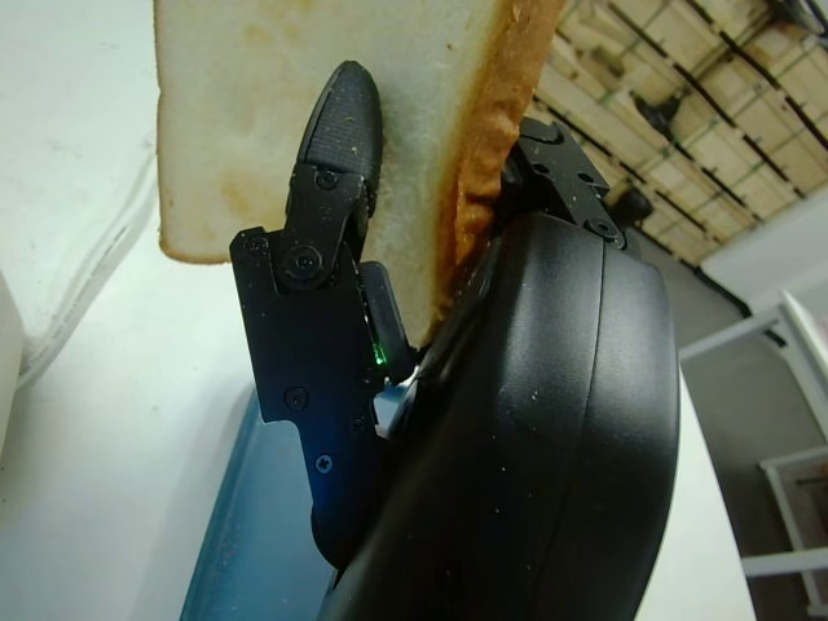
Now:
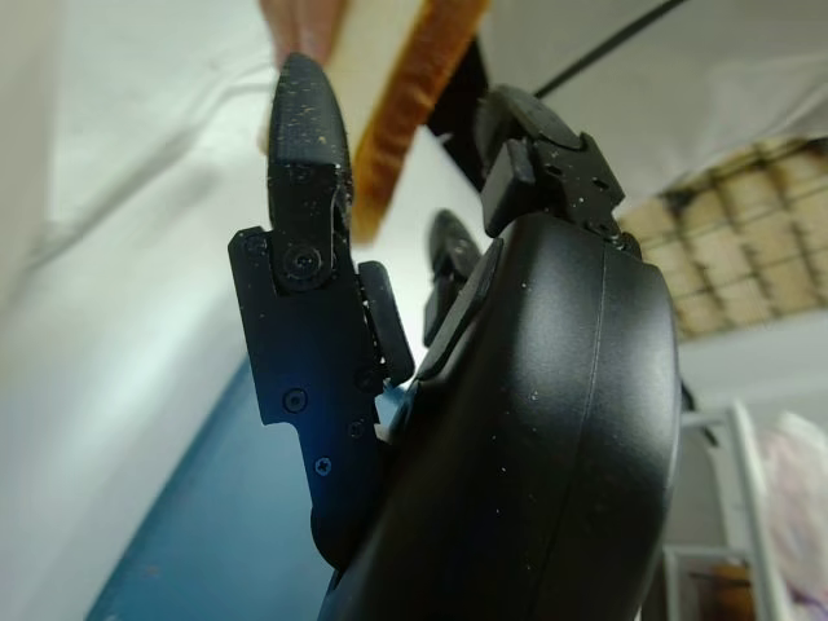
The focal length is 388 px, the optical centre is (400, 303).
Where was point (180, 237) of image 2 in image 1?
[158, 313]
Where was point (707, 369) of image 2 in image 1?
[749, 272]
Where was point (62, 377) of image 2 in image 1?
[80, 478]
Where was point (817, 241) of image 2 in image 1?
[817, 108]
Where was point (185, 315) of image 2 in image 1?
[182, 385]
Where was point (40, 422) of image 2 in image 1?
[70, 526]
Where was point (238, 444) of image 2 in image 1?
[265, 493]
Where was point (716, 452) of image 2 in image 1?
[785, 352]
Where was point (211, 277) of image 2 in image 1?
[198, 342]
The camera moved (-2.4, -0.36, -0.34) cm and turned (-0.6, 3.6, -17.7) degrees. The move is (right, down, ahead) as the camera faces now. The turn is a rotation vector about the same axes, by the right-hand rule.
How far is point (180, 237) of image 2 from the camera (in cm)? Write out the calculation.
In image 1: (158, 313)
Lens distortion: small
Corrected for the turn = (158, 313) rotated by (0.6, -3.6, 17.7) degrees = (132, 228)
Disparity in x = 132 - 180 = -48 px
Pixels from centre = 132 - 400 = -268 px
Depth = (focal length * move right - pixels from centre * move ahead) / disparity = (388 * (-2.4) - (-268) * (-0.34)) / (-48) = (-931.2 - 91.12) / (-48) = -1022.32 / (-48) = 21.3 cm
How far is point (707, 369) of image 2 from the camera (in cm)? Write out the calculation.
In image 1: (749, 272)
Lens distortion: small
Corrected for the turn = (749, 272) rotated by (0.6, -3.6, 17.7) degrees = (701, 368)
Disparity in x = 701 - 707 = -6 px, too small to triangulate
Depth by eye: about 315.6 cm
